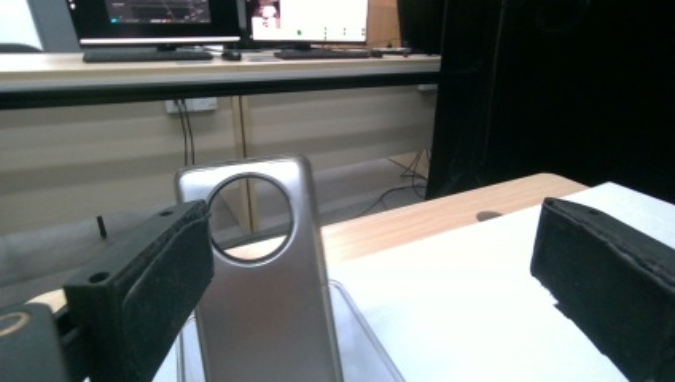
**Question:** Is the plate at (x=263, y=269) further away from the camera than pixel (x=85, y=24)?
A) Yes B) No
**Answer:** B) No

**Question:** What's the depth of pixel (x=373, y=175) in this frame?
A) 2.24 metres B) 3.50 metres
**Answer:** A) 2.24 metres

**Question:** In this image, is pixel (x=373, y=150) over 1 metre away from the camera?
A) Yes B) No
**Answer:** A) Yes

